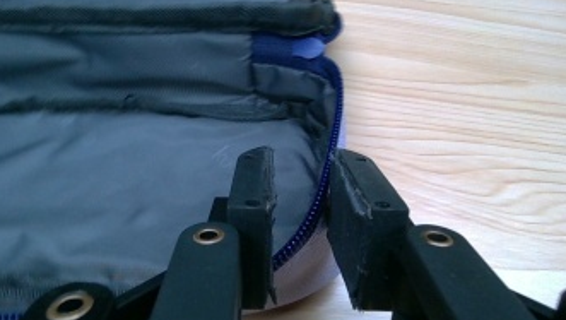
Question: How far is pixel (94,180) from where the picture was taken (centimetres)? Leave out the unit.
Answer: 13.5

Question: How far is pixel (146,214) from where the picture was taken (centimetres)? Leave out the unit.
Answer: 12.2

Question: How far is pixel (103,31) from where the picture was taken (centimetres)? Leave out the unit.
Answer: 18.0

